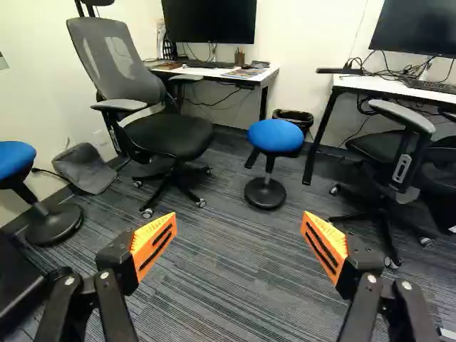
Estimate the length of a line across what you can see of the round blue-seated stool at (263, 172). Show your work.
Actual size: about 59.7 cm
Edges: (253, 205), (281, 119)
Size in the image = sqrt((281 - 253)^2 + (205 - 119)^2) = 90 px
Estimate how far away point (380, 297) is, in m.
0.093
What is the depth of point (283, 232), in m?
1.120
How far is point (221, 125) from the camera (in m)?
2.180
